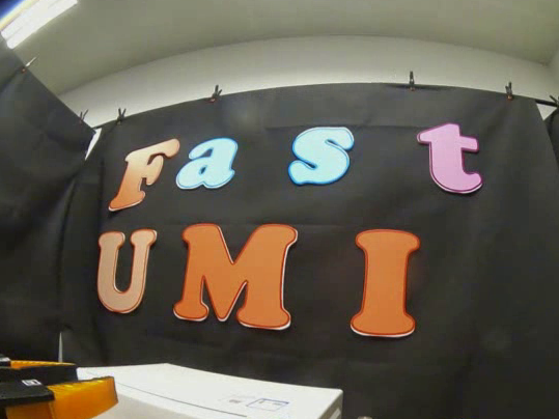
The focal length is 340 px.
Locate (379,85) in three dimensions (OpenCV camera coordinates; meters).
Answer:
(0.305, -0.505, 1.037)

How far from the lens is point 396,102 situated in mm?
983

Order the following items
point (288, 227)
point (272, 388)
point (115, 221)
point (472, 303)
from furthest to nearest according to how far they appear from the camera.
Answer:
point (115, 221) > point (288, 227) > point (472, 303) > point (272, 388)

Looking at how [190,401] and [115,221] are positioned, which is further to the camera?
[115,221]

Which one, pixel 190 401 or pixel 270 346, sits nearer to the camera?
pixel 190 401

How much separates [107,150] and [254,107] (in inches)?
27.94

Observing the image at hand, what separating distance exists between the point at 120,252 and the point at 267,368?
0.644 m

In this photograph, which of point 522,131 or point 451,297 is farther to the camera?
point 522,131

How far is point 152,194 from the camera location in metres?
1.064

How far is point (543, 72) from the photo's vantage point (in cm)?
150.5

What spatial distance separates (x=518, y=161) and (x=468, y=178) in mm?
202

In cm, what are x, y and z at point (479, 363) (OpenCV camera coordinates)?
(44.9, 38.9, 56.7)

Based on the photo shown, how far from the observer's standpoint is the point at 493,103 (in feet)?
2.990

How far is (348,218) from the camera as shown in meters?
0.811

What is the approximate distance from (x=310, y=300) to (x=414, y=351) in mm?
282

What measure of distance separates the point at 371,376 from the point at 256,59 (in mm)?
2163

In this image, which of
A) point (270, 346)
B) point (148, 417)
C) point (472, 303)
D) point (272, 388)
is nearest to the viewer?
point (148, 417)

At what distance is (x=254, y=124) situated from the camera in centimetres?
107.8

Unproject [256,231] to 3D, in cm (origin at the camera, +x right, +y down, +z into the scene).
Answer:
(-6.0, 6.4, 86.4)

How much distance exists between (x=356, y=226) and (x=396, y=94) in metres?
0.566

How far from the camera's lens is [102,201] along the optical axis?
1.149 m

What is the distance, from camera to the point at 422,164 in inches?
32.88

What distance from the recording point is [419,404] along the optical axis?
56.5cm
